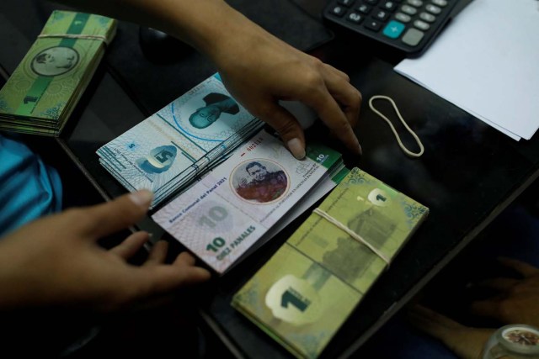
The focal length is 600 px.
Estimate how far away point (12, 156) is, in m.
0.496
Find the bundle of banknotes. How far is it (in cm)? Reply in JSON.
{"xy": [248, 198], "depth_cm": 44.8}
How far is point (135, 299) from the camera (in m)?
0.373
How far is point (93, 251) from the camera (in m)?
0.369
